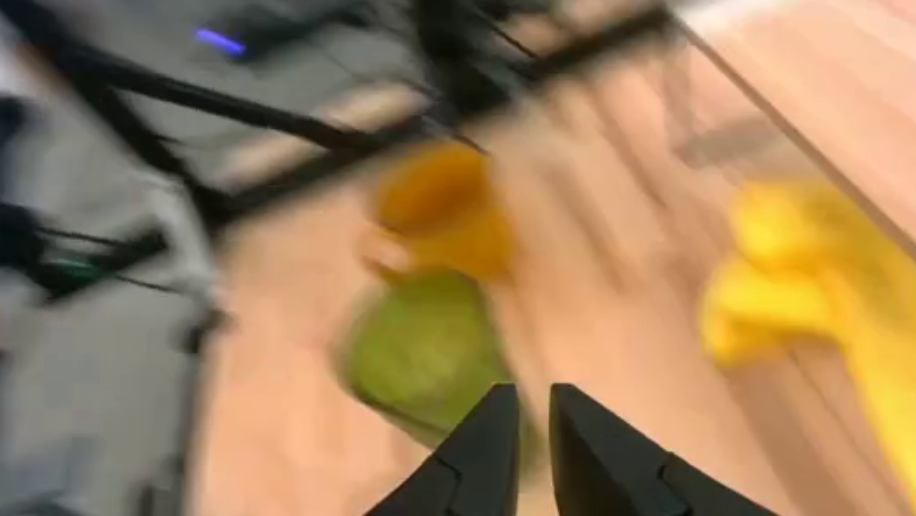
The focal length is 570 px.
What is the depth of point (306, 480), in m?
0.461
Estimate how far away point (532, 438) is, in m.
0.399
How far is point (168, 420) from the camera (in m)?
0.553
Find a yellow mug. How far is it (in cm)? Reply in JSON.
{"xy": [443, 231], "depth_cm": 45.9}
